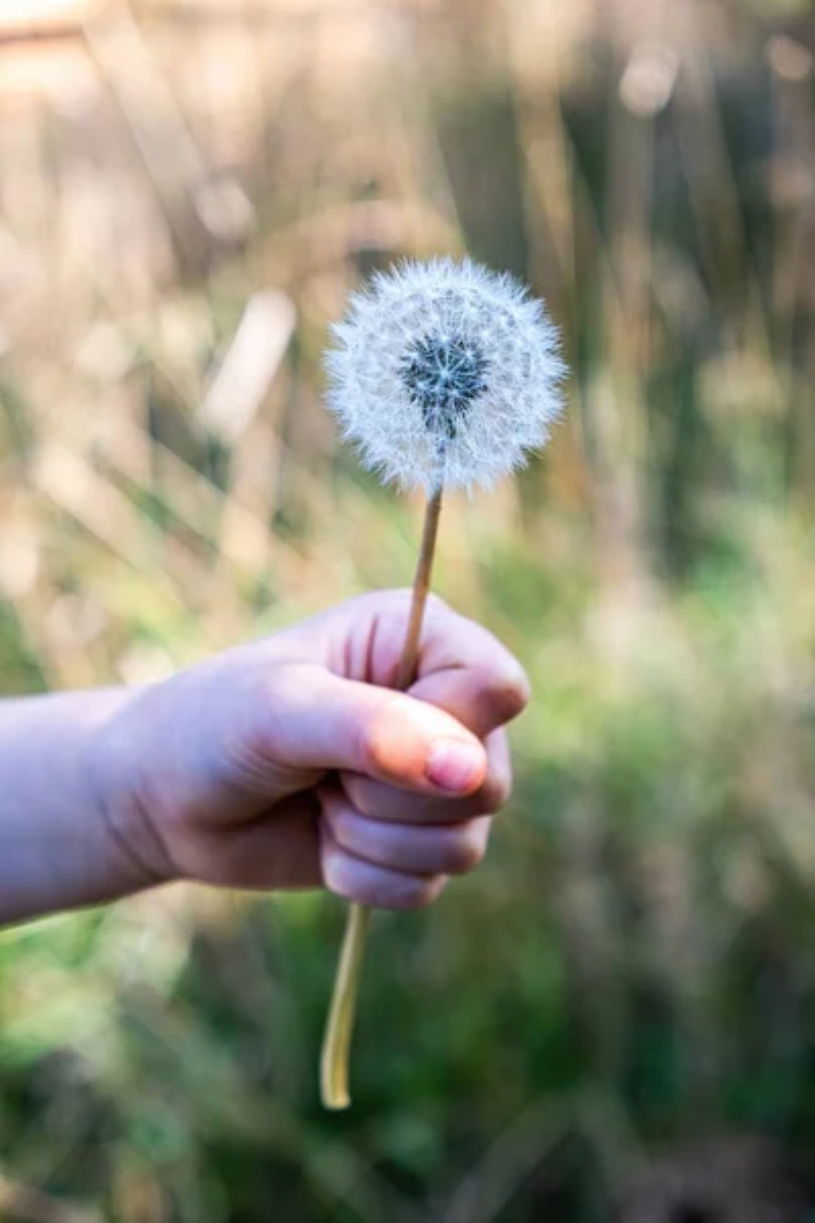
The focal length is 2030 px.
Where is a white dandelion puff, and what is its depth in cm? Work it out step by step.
Pixel: (445, 374)
Opposite edges: (329, 371), (561, 378)
Apparent span = sqrt((561 - 329)^2 + (378 - 371)^2) = 232 px
Real span: about 4.5 cm
Distance from the camera = focal length * real span / apparent span = 2030 * 4.5 / 232 = 39.4 cm
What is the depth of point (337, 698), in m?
0.42
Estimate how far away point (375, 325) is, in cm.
39.6
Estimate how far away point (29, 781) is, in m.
0.51
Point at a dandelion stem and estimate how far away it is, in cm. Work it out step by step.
Pixel: (363, 914)
Opposite edges: (327, 1103), (437, 492)
Apparent span = sqrt((437 - 327)^2 + (1103 - 492)^2) = 621 px
Real span: about 13.1 cm
Distance from the camera = focal length * real span / apparent span = 2030 * 13.1 / 621 = 42.8 cm
